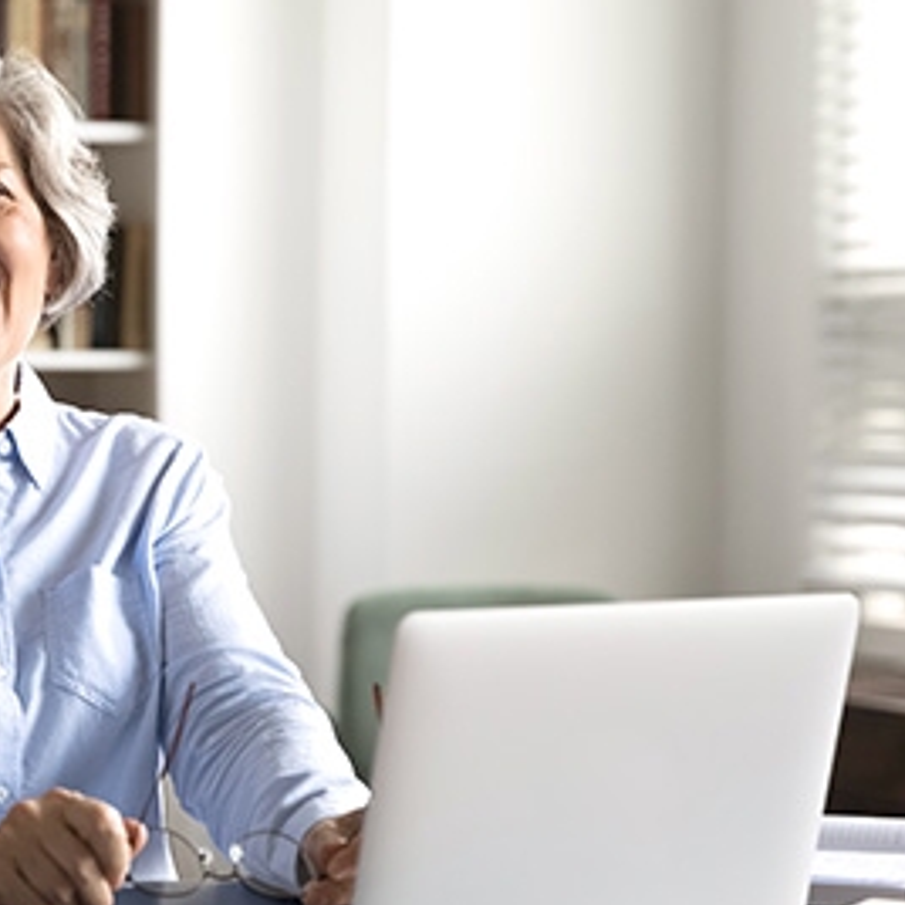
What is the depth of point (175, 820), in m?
1.934
